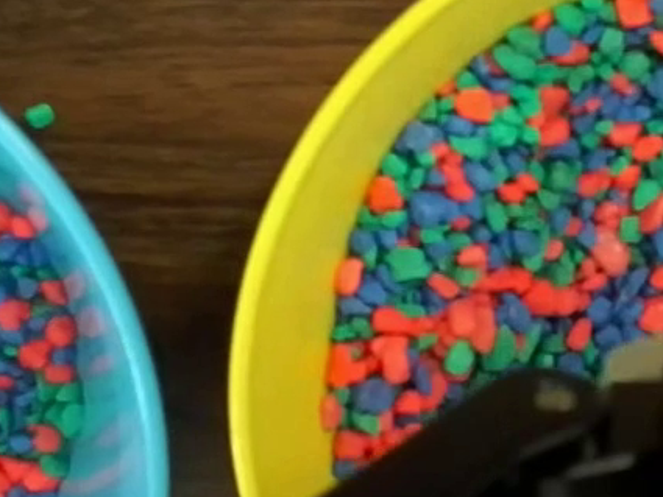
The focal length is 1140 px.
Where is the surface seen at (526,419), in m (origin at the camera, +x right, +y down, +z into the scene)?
(0.020, 0.017, 0.115)

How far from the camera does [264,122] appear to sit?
25.2cm

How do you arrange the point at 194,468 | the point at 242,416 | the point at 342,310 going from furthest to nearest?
the point at 194,468
the point at 342,310
the point at 242,416

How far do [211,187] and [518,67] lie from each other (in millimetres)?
79

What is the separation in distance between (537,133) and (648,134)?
24 mm

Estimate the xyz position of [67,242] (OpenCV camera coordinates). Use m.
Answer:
(-0.042, -0.001, 0.199)

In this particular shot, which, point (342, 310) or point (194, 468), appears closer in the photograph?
point (342, 310)

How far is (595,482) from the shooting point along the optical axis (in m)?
0.117

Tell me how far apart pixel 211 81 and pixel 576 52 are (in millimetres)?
82

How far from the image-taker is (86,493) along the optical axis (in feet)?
0.813

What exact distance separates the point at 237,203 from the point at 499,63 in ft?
0.245

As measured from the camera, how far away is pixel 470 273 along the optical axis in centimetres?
22.1

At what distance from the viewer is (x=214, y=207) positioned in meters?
0.257

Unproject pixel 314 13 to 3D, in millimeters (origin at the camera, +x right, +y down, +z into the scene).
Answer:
(-3, -50, 247)

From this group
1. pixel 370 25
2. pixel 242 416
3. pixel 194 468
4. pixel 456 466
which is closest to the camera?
pixel 456 466

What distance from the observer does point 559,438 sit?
0.112 metres

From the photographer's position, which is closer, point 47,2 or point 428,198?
point 428,198

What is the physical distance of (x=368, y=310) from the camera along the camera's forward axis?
0.724 feet

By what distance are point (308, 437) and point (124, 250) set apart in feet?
0.225

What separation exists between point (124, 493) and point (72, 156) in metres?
0.077

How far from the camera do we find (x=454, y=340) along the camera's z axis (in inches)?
8.89

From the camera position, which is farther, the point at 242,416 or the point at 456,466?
the point at 242,416

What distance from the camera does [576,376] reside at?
4.77 inches
